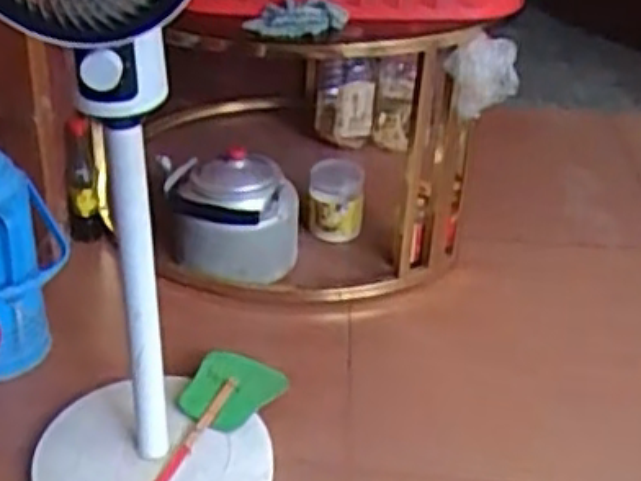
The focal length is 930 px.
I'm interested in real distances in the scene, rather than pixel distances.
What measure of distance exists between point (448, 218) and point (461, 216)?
2.1cm

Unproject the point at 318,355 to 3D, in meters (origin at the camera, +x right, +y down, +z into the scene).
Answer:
(-0.004, 0.163, 1.339)

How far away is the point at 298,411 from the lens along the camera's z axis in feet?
4.154

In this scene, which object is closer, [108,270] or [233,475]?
[233,475]

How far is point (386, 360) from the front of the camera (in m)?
1.352

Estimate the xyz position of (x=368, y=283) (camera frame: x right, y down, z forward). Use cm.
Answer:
(7.5, 6.8, 148.2)

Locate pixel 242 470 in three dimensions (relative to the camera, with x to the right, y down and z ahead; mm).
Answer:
(-96, 281, 1158)

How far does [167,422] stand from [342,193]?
53.2 cm

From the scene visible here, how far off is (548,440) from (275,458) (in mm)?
361

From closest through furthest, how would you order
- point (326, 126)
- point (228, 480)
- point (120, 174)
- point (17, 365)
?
point (120, 174) → point (228, 480) → point (17, 365) → point (326, 126)

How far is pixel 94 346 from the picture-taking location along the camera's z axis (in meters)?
1.381

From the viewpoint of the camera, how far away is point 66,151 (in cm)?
143.8

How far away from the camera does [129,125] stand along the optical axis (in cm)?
87.3

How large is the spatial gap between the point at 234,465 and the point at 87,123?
618 millimetres

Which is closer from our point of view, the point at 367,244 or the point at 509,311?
the point at 509,311

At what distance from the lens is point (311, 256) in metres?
1.613

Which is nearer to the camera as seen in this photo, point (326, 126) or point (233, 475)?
point (233, 475)

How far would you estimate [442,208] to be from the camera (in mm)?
1544

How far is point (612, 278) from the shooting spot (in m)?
1.547

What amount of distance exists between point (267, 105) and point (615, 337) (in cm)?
79.8

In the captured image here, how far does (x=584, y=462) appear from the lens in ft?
4.087

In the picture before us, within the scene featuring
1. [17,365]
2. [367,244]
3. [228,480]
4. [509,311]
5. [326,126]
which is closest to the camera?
[228,480]

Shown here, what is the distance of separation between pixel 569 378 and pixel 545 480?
204 mm
